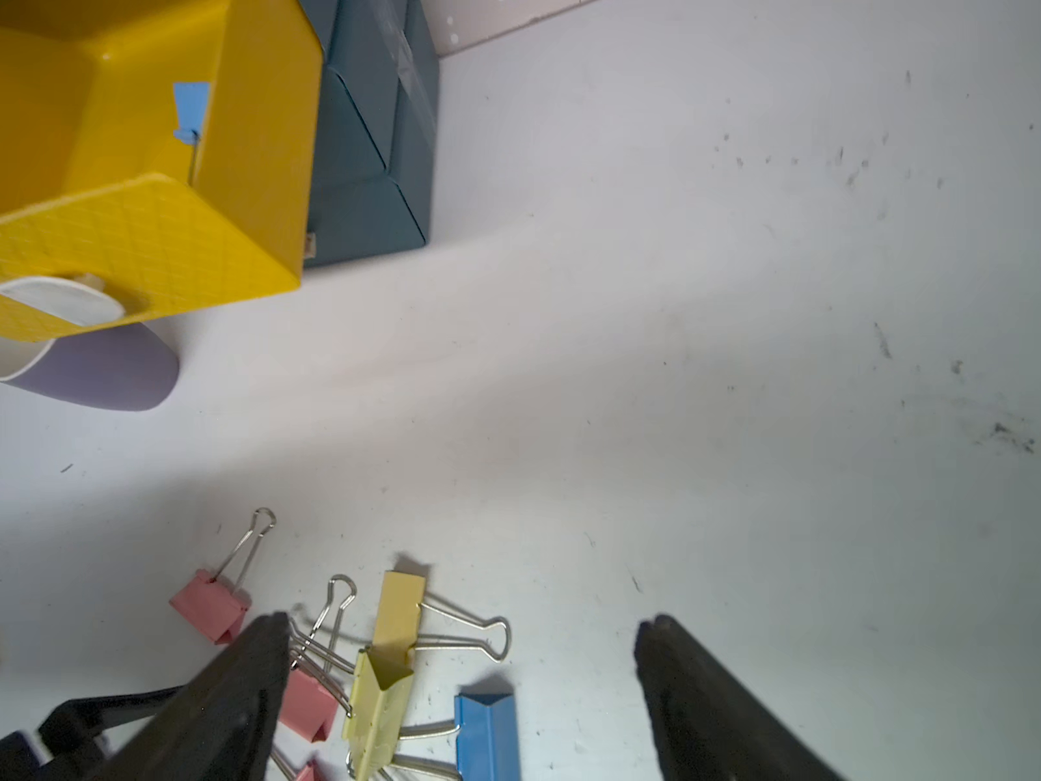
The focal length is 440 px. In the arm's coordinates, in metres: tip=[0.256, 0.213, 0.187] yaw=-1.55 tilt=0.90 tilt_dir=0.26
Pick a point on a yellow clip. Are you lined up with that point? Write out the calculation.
Yellow clip: at (380, 679)
Going straight down, the gripper lands at: (547, 606)
Offset right in the image ≈ -0.089 m
Offset up in the image ≈ -0.034 m
Image right, in the arm's axes = (cos(yaw), sin(yaw)) = (cos(-1.55), sin(-1.55)) = (0.021, -1.000)
Image up, in the arm's axes = (-sin(yaw), cos(yaw)) = (1.000, 0.021)
Move = offset right · image right + offset up · image up = -0.089 · (0.021, -1.000) + (-0.034) · (1.000, 0.021) = (-0.036, 0.088) m
Target = tip + move = (0.256, 0.213) + (-0.036, 0.088) = (0.220, 0.301) m
Distance to move = √((-0.036)² + 0.088²) = 0.095 m
Lined up (within 0.02 m)? 0.095 ≥ 0.02, so no
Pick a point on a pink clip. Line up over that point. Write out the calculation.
Pink clip: at (207, 603)
Going straight down, the gripper lands at: (547, 606)
Offset right in the image ≈ -0.229 m
Offset up in the image ≈ -0.003 m
Image right, in the arm's axes = (cos(yaw), sin(yaw)) = (cos(-1.55), sin(-1.55)) = (0.021, -1.000)
Image up, in the arm's axes = (-sin(yaw), cos(yaw)) = (1.000, 0.021)
Move = offset right · image right + offset up · image up = -0.229 · (0.021, -1.000) + (-0.003) · (1.000, 0.021) = (-0.008, 0.229) m
Target = tip + move = (0.256, 0.213) + (-0.008, 0.229) = (0.248, 0.442) m
Distance to move = √((-0.008)² + 0.229²) = 0.229 m
Lined up to begin with (within 0.02 m)? 0.229 ≥ 0.02, so no
